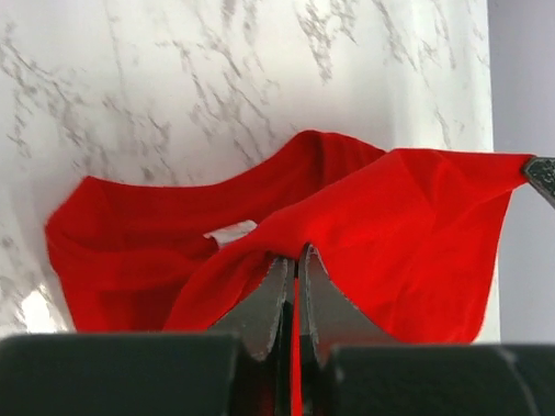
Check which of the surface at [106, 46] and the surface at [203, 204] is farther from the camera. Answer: surface at [203, 204]
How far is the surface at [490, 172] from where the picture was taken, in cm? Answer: 24.1
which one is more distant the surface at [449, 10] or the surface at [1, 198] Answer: surface at [449, 10]
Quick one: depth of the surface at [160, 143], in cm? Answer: 21.2
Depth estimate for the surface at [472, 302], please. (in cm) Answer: 27.0
